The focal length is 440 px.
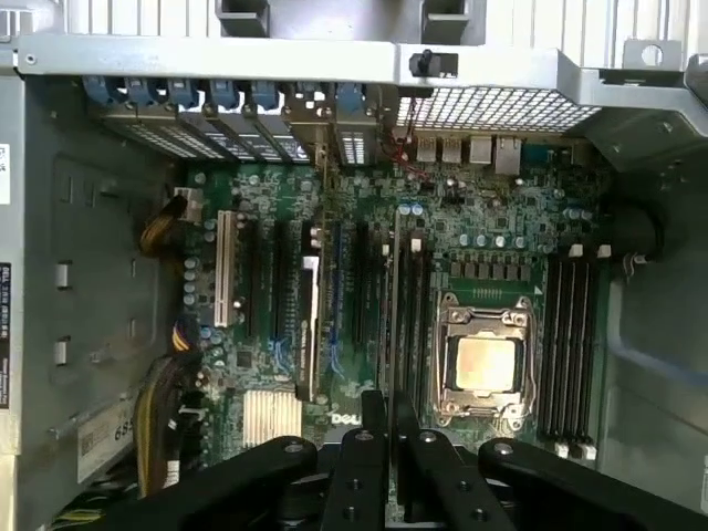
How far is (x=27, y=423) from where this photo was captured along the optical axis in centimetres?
19.4

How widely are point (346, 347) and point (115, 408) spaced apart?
15.9cm

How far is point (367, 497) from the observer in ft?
0.263

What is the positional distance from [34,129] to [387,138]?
200mm

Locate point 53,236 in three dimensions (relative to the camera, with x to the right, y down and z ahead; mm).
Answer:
(-142, -16, 204)

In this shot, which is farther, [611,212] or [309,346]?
[611,212]

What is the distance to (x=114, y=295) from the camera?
256 mm

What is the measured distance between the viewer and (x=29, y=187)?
18.8cm

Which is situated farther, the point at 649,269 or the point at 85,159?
the point at 649,269

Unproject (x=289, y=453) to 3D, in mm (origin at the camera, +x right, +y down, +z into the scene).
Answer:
(-14, 41, 97)

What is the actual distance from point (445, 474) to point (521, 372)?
0.261 m

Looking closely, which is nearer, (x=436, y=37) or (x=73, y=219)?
(x=73, y=219)

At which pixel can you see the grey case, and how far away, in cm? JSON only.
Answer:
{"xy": [66, 277], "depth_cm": 21.4}

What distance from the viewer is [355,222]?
12.92 inches

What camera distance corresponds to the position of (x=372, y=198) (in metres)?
0.328

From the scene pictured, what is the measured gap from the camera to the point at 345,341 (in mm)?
333

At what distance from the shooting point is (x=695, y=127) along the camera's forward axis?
18.9 centimetres

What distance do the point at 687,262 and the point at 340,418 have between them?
9.84 inches
